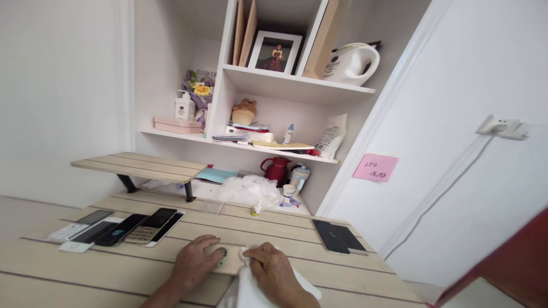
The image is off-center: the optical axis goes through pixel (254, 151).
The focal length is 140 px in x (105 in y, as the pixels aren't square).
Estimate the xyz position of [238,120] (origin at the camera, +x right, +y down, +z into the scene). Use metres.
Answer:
(-0.086, -0.220, 0.732)

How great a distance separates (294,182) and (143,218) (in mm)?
689

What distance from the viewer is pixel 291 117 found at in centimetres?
86.7

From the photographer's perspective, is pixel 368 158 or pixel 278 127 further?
pixel 278 127

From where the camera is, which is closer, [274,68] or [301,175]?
[274,68]

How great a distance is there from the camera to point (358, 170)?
549 millimetres

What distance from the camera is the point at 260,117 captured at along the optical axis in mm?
865

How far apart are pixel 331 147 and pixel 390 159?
0.229m

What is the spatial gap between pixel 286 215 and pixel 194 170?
0.468m

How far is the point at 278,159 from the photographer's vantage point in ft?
2.802

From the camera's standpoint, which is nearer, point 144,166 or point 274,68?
point 144,166

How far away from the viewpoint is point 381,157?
53.3cm

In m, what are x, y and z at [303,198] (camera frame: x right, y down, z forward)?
(0.289, 0.374, 0.805)

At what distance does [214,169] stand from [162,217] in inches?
20.83

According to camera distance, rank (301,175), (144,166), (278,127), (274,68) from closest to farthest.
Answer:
(144,166)
(274,68)
(301,175)
(278,127)

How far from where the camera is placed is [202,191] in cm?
68.1

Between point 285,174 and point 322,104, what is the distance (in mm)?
608

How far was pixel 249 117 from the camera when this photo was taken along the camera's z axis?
2.470 feet

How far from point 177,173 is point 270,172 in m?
0.557

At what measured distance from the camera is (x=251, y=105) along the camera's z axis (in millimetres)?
766

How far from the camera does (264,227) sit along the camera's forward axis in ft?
1.604

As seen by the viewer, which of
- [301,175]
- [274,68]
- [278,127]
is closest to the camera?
[274,68]

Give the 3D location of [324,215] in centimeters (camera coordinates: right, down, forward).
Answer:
(32.4, 39.3, 62.4)
